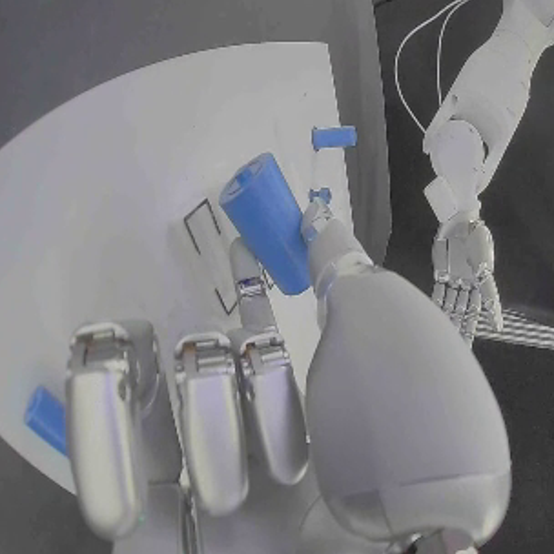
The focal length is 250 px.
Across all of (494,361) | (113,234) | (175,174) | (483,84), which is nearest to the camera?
(113,234)

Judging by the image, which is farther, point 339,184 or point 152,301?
point 339,184

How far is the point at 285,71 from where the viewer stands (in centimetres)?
20.3

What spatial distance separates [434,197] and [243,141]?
0.259 metres

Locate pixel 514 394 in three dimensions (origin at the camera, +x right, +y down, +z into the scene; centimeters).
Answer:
(85.3, 33.9, 57.0)

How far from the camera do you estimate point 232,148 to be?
0.527ft

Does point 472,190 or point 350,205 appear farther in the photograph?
point 350,205

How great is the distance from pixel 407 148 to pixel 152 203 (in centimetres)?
84.4

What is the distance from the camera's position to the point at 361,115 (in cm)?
41.1

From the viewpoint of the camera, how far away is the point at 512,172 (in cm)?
56.2

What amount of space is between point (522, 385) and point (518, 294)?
32.4 centimetres

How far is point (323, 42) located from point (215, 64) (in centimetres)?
20.2

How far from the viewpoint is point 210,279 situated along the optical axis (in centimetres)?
15.1

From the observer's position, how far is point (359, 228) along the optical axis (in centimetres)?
42.6

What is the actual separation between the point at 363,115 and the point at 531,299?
99.4 centimetres

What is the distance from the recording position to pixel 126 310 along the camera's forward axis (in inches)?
4.34

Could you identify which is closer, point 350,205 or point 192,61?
point 192,61

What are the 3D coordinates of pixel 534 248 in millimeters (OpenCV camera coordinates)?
(986, -112, 604)

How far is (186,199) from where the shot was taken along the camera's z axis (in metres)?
0.136

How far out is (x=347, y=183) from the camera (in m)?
0.347

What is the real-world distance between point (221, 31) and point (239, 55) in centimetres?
2.1

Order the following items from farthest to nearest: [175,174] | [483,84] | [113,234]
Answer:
[483,84], [175,174], [113,234]

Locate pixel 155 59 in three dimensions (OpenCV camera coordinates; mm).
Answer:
(-71, -96, 111)
